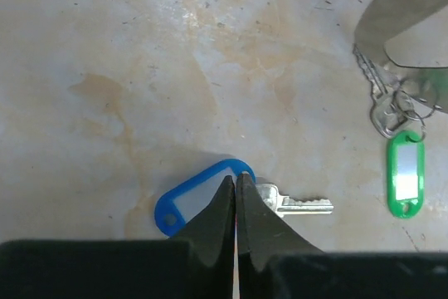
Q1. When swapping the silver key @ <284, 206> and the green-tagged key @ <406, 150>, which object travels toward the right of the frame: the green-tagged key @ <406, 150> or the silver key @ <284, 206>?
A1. the silver key

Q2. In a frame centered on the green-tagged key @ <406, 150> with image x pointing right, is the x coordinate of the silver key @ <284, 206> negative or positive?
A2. negative

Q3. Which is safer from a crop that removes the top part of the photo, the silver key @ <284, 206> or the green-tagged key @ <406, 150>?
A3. the silver key

